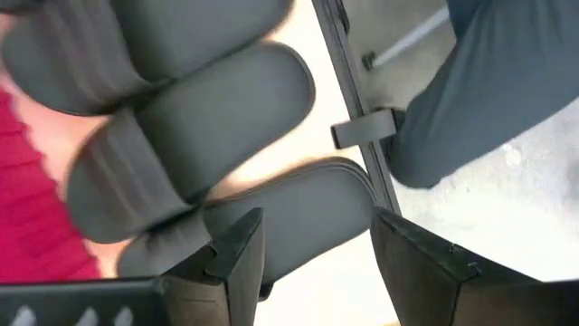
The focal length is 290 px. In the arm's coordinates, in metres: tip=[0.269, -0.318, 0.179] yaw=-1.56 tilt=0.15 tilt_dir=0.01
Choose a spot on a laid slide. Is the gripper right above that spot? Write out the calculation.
Laid slide: pixel (172, 144)
Spot straight below the gripper: (303, 151)
Error right in the image ~ -0.121 m
Error up in the image ~ 0.008 m
Image right, in the arm's axes = (cos(yaw), sin(yaw)) = (cos(-1.56), sin(-1.56)) = (0.011, -1.000)
Image up, in the arm's axes = (-sin(yaw), cos(yaw)) = (1.000, 0.011)
Move = error right * image right + error up * image up = -0.121 * (0.011, -1.000) + 0.008 * (1.000, 0.011) = (0.007, 0.121) m
New position = tip + move = (0.269, -0.318) + (0.007, 0.121) = (0.276, -0.197) m
Length of the move = sqrt(0.007**2 + 0.121**2) = 0.121 m
Lined up (within 0.02 m)? 0.121 >= 0.02, so no
